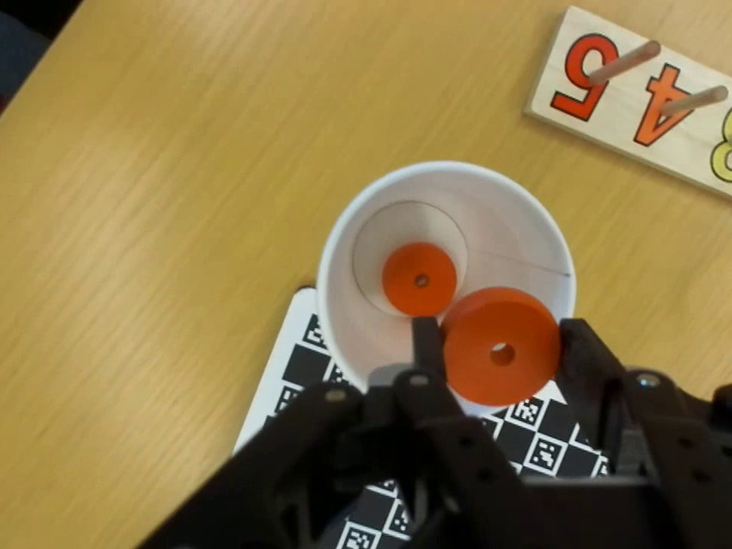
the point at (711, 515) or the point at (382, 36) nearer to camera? Comparing how far the point at (711, 515) and the point at (382, 36) are from the camera, the nearer is the point at (711, 515).
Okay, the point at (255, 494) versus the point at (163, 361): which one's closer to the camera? Comparing how far the point at (255, 494) and the point at (163, 361) are from the camera, the nearer is the point at (255, 494).
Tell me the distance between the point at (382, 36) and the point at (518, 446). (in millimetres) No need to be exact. Straight-line distance, the point at (382, 36) to the point at (518, 446): 226 millimetres.
